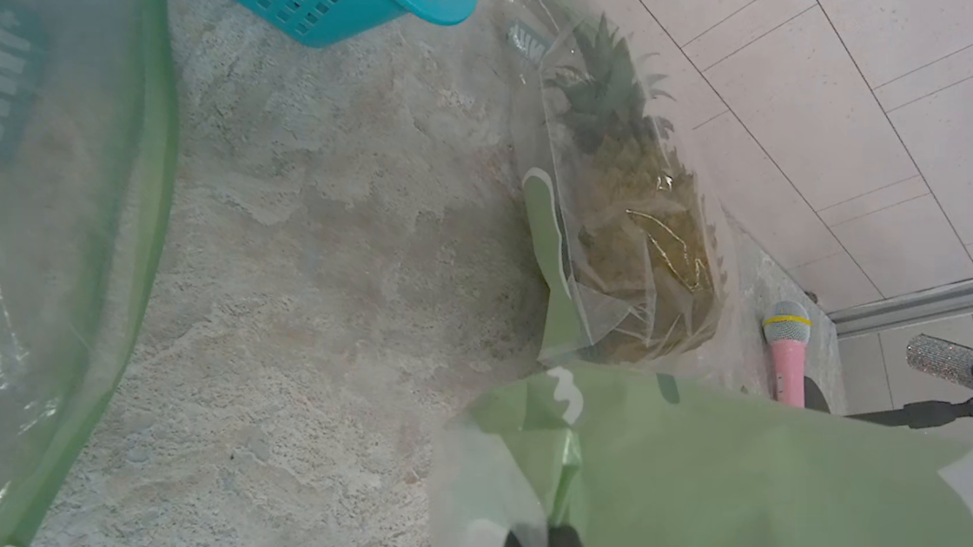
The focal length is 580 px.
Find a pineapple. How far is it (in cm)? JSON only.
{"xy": [645, 237], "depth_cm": 35.8}
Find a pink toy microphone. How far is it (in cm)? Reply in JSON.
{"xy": [790, 316], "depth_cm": 64.3}
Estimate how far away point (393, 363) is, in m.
0.31
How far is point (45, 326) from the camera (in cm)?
20.9
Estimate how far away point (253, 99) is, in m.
0.29
